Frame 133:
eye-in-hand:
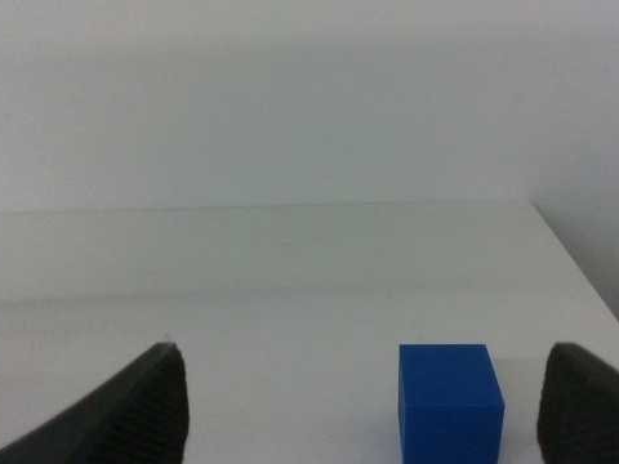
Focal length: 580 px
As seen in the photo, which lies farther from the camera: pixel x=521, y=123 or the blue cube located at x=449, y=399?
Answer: pixel x=521, y=123
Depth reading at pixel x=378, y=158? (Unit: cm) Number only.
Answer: 62.3
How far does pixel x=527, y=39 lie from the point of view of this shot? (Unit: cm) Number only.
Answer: 56.5
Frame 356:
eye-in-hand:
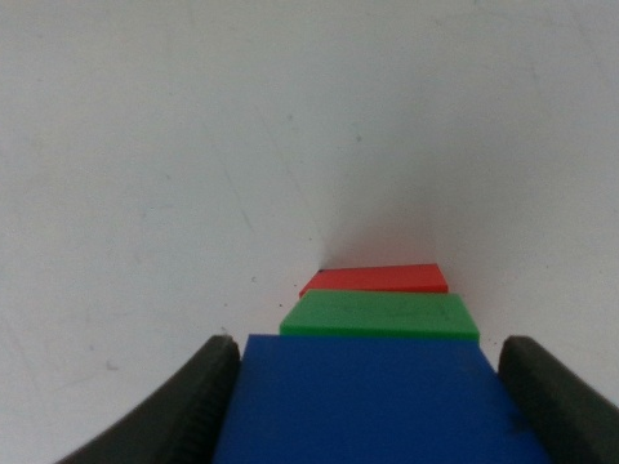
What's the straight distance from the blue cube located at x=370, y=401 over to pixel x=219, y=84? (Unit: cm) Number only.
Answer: 15.9
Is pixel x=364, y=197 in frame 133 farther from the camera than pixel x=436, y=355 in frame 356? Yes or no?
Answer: Yes.
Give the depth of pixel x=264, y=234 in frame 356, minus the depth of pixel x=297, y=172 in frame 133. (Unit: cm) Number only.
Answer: -39.2
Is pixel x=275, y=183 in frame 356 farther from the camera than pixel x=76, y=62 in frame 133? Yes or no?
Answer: No.
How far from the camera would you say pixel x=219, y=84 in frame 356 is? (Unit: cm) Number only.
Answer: 24.1
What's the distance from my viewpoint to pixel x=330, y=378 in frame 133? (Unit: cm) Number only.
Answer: 39.2
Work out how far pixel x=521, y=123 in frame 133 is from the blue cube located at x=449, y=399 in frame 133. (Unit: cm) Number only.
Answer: 39.5
